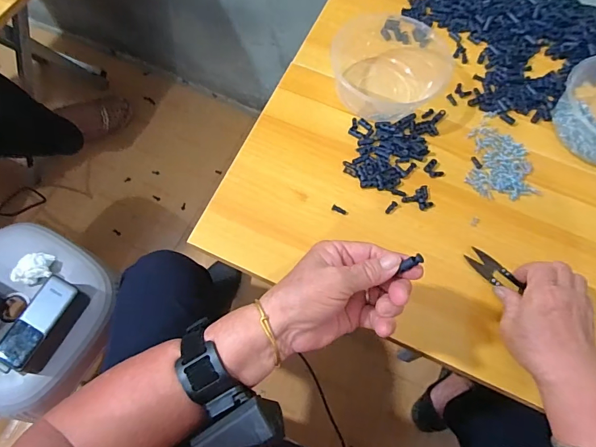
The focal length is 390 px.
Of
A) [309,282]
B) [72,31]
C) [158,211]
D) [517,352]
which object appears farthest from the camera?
[72,31]

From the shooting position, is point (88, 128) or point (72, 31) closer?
point (88, 128)

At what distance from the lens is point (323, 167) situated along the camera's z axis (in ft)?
1.56

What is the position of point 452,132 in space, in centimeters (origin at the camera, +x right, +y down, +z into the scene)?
(18.3, -11.1, 51.9)

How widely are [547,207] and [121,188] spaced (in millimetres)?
852

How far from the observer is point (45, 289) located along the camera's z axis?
1.608ft

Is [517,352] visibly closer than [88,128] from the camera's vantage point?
Yes

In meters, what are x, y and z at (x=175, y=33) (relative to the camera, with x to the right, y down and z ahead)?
(-0.323, -0.492, 1.000)

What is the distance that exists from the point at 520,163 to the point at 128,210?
2.548 ft

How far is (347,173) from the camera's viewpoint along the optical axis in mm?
475

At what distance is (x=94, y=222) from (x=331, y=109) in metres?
0.64

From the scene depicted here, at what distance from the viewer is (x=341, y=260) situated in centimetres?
30.9

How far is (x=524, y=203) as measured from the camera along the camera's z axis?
19.25 inches

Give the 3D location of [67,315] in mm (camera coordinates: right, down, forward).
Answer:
(-322, 129, 501)

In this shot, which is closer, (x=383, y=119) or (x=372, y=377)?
(x=383, y=119)

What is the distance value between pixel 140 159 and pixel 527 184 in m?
0.82

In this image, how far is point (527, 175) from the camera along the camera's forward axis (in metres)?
0.50

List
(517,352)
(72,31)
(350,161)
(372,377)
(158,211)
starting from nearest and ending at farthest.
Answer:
(517,352)
(350,161)
(372,377)
(158,211)
(72,31)

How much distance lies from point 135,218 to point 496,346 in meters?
0.78

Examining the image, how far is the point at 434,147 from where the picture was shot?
0.51 meters

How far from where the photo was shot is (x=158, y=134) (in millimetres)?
991

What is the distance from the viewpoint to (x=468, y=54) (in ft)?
1.89

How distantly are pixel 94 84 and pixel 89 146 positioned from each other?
22.8 cm
